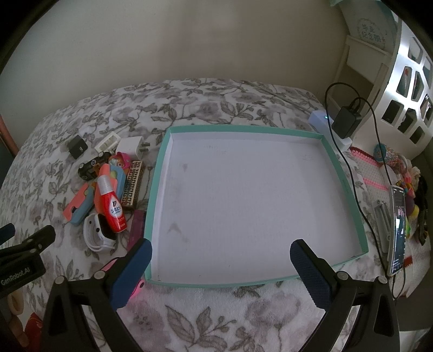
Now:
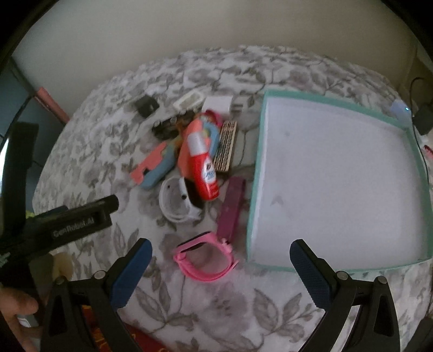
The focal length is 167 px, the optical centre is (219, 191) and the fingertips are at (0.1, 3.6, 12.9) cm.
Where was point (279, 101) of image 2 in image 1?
[180, 137]
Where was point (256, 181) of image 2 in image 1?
[150, 214]
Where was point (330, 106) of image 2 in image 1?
[233, 132]
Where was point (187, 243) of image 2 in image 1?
[103, 268]
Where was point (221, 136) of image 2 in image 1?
[128, 175]
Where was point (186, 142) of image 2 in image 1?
[97, 184]
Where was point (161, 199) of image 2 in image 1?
[85, 233]
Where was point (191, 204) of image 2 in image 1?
[103, 235]
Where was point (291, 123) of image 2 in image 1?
[190, 155]
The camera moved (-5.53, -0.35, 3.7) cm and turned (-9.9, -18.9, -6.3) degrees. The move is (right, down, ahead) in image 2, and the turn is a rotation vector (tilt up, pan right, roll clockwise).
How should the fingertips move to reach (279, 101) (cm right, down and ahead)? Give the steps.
Match in image 1: (180, 137)
Lens distortion: too large to triangulate
Estimated depth ≈ 21.5 cm
Right of the camera ≈ 9.1 cm
Down from the camera ≈ -13.6 cm
Offset = (right, down, depth) - fingertips = (9.1, -13.6, 21.5) - (0.1, 3.6, 12.9) = (9.0, -17.2, 8.6) cm
Is that point where the fingertips would close? no
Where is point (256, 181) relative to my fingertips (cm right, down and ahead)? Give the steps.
Match in image 1: (150, 214)
Lens distortion: too large to triangulate
Estimated depth ≈ 15.8 cm
Right of the camera = (x - centre x) * depth / focal length = (256 - 219) * 15.8 / 167 = 3.5 cm
Down from the camera = (y - centre y) * depth / focal length = (181 - 191) * 15.8 / 167 = -0.9 cm
Offset = (right, down, depth) - fingertips = (3.5, -0.9, 15.8) - (0.1, 3.6, 12.9) = (3.4, -4.5, 2.9) cm
Is that point where the fingertips would close? no
